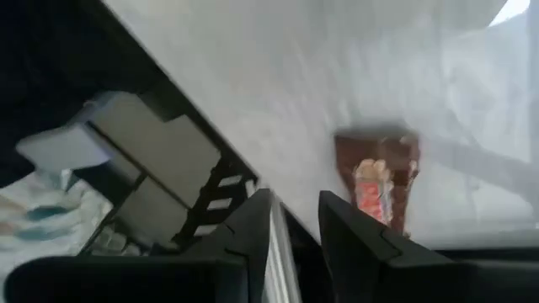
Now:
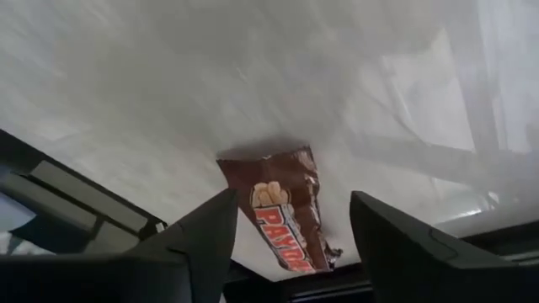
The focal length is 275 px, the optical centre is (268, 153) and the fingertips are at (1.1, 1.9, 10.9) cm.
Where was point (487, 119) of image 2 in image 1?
out of view
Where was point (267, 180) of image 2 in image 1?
[376, 158]
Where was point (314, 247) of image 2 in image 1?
[398, 222]
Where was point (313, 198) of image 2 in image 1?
[410, 181]
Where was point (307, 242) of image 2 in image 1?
[393, 216]
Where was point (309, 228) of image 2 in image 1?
[400, 205]
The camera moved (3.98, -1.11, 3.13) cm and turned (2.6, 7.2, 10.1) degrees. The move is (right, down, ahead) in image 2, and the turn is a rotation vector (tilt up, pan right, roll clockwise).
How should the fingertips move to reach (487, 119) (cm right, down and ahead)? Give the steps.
In image 1: out of view, so can't triangulate
Estimated depth: about 10.8 cm
Right of the camera = (x - centre x) * depth / focal length = (487 - 268) * 10.8 / 275 = 8.6 cm
Down from the camera = (y - centre y) * depth / focal length = (119 - 153) * 10.8 / 275 = -1.3 cm
Offset = (right, down, depth) - fingertips = (8.6, -1.3, 10.8) - (1.1, 1.9, 10.9) = (7.5, -3.2, -0.1) cm
Between the fingers? no
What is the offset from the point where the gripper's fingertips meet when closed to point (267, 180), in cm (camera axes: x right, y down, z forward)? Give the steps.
In image 1: (376, 158)
Lens distortion: small
Without the rotation = (376, 158) rotated by (-2.6, -7.2, -10.1) degrees = (338, 155)
Disparity in x = 338 - 267 = 71 px
Pixels from centre = 338 - 268 = 70 px
Depth = (focal length * move right - pixels from centre * move ahead) / disparity = (275 * 3.98 - 70 * 3.13) / 71 = (1094.5 - 219.1) / 71 = 875.4 / 71 = 12.3 cm
Right of the camera = (x - centre x) * depth / focal length = (267 - 268) * 12.3 / 275 = 0.0 cm
Down from the camera = (y - centre y) * depth / focal length = (180 - 153) * 12.3 / 275 = 1.2 cm
Offset = (right, down, depth) - fingertips = (0.0, 1.2, 12.3) - (1.1, 1.9, 10.9) = (-1.1, -0.7, 1.4) cm
Between the fingers? no
